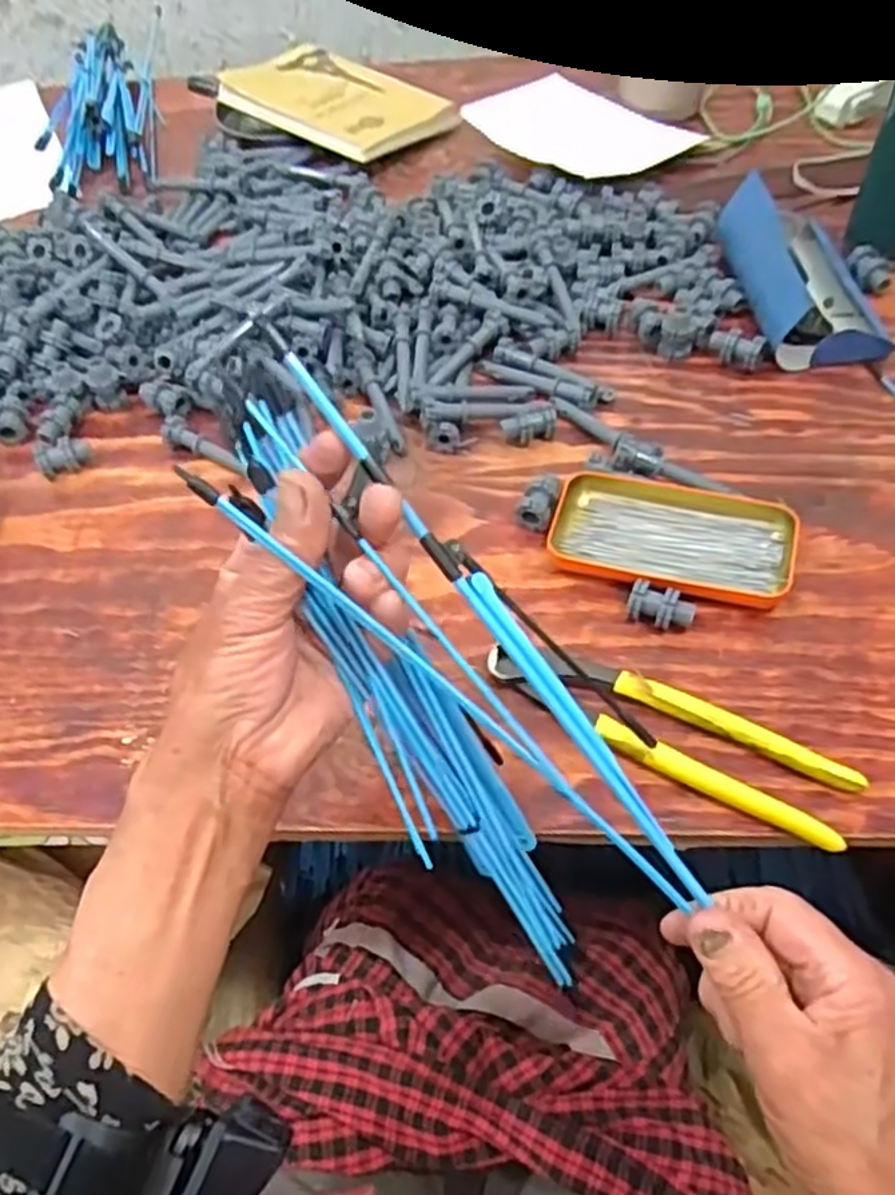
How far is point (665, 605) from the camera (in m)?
0.493
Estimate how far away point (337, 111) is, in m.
0.855
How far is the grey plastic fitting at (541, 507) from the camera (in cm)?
55.8
